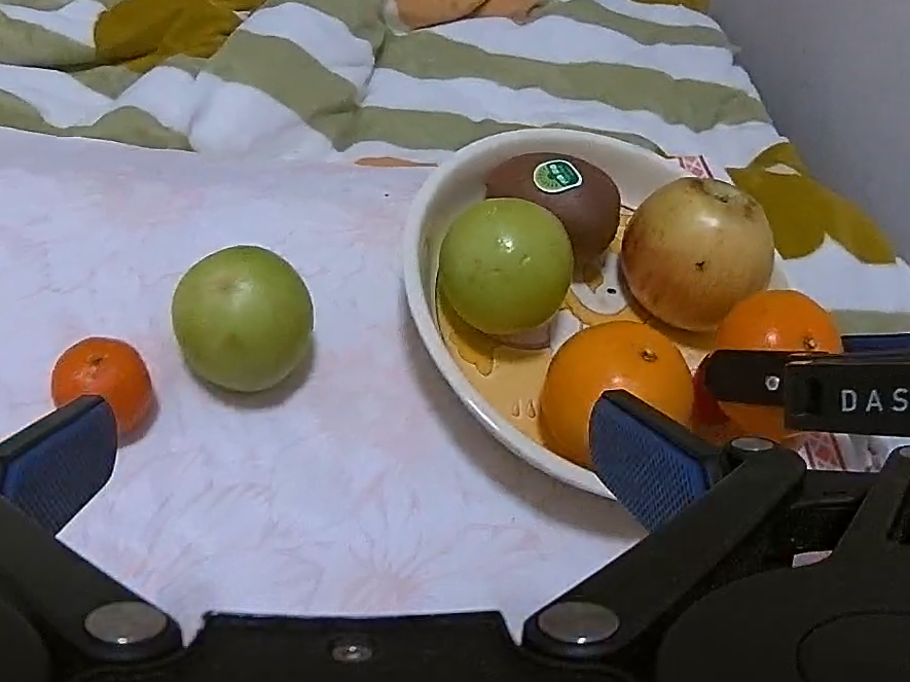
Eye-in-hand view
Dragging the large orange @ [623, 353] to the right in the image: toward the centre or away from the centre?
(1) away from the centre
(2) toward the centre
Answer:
(1) away from the centre
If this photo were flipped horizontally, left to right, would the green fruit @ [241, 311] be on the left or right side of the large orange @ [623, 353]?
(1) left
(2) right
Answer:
(2) right
